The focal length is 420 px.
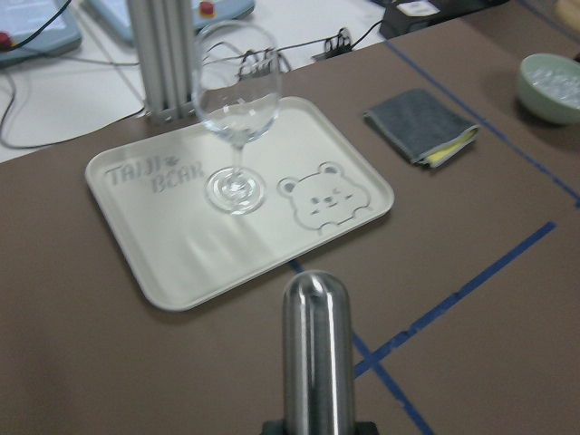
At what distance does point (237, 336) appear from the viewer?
39.5 cm

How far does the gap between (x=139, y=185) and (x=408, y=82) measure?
1.451 ft

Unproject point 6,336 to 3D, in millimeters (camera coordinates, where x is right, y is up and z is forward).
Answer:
(-248, -102, 367)

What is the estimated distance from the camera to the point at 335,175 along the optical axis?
52.9 cm

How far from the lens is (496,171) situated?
57.7 centimetres

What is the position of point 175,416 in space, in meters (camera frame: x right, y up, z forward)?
(-0.096, -0.164, 0.351)

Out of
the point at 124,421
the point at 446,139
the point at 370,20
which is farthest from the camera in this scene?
the point at 370,20

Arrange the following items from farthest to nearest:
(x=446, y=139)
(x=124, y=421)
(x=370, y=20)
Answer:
(x=370, y=20) → (x=446, y=139) → (x=124, y=421)

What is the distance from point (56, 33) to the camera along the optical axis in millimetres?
737

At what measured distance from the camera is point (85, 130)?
2.049 feet

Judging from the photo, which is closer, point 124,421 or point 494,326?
point 124,421

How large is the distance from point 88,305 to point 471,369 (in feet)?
1.22

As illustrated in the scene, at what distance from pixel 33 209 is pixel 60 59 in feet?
1.33

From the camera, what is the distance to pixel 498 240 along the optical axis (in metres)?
0.51

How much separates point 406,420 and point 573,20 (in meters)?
0.92

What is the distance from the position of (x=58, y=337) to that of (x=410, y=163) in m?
0.45

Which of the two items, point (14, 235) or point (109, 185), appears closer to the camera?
point (14, 235)

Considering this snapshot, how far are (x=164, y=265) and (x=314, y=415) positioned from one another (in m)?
0.33

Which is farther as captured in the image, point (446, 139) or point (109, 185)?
point (446, 139)

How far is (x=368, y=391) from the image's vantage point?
1.264 feet

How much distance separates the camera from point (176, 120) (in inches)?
21.47

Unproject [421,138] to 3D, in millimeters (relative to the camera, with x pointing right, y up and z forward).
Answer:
(178, 111, 572)

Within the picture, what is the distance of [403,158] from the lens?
22.22 inches
